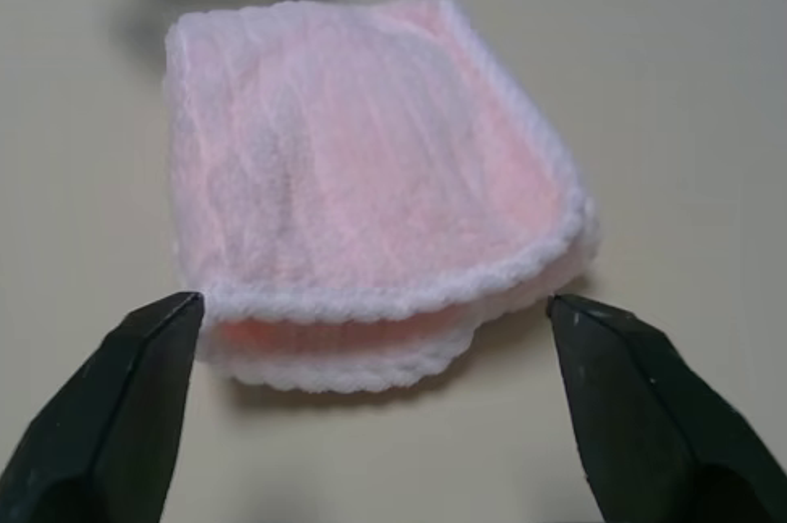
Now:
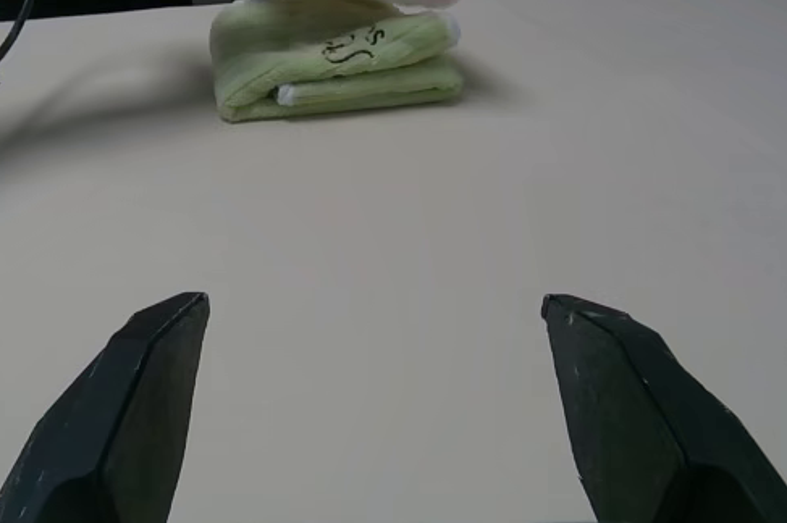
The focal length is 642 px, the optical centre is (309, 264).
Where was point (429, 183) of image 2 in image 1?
out of view
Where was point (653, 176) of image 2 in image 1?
[707, 1]
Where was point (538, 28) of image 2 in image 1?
out of view
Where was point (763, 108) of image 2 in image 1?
out of view
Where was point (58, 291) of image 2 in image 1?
[111, 46]
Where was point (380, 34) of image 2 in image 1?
out of view
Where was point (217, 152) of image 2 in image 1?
out of view
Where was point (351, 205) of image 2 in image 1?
out of view
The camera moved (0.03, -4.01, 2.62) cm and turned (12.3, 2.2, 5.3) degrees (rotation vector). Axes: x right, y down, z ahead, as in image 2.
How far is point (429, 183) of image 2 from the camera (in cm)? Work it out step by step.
Match in image 1: out of view, so can't triangulate
Depth by eye ≈ 37.9 cm
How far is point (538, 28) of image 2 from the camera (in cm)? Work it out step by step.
Match in image 1: out of view, so can't triangulate
Depth by eye ≈ 64.0 cm
